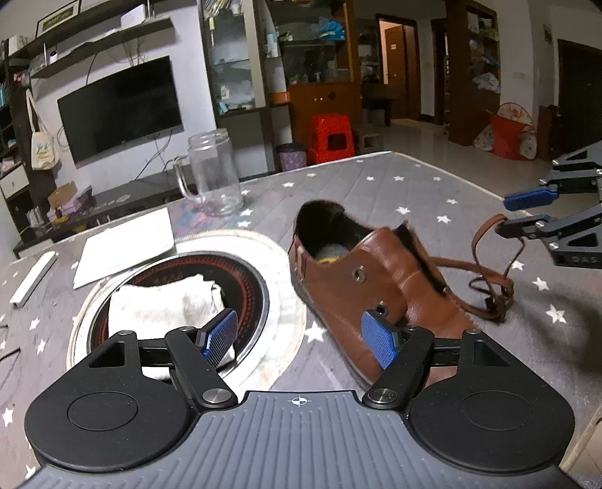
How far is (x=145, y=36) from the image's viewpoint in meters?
1.422

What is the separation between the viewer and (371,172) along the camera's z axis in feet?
1.820

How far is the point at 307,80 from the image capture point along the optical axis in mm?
2160

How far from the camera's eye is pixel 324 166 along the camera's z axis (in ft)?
2.013

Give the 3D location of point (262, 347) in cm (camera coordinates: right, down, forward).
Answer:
(-3.2, 8.8, 23.7)

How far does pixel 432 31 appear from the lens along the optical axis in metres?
3.047

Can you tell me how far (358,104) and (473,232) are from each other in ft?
7.756

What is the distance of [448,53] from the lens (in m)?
2.594

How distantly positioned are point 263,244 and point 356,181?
0.817 ft

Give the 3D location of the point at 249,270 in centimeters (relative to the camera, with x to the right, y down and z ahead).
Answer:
(-6.0, 2.8, 33.2)

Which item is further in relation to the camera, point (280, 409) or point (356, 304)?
point (356, 304)

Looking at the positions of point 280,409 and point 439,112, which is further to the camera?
point 439,112

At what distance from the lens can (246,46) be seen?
5.085ft

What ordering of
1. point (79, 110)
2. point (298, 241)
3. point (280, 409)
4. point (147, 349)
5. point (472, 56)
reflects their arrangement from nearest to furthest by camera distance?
point (280, 409) < point (147, 349) < point (298, 241) < point (79, 110) < point (472, 56)

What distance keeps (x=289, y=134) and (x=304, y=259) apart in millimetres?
2190

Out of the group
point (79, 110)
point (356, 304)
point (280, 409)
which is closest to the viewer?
point (280, 409)

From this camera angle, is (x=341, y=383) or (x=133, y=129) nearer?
(x=341, y=383)

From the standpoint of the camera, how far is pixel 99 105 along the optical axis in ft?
5.047

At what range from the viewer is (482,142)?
2865 mm

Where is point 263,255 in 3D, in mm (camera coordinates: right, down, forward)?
(-45, 10, 353)

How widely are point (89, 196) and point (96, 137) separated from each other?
49.9 centimetres

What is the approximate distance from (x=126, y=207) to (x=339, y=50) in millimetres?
2226

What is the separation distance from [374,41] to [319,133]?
9.245ft
